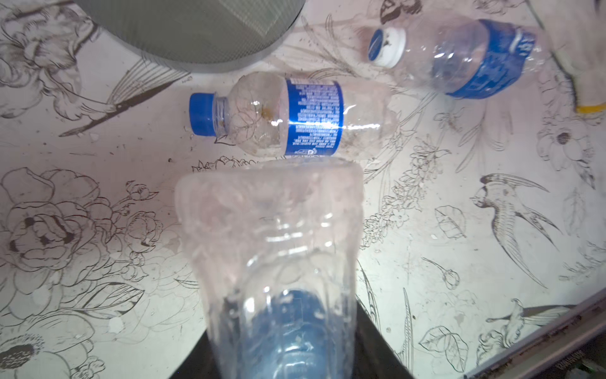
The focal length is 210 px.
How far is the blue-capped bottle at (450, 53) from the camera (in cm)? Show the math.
Actual size ~ 16.3 cm
Opposite edges: (371, 40), (539, 69)
Size in the image = sqrt((539 - 371)**2 + (69 - 40)**2) = 170 px
Depth = focal length * actual size / size in the image = 210 * 16.3 / 170 = 20.1 cm
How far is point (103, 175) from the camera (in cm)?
17.7
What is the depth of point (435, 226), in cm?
24.1
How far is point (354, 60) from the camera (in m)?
0.229
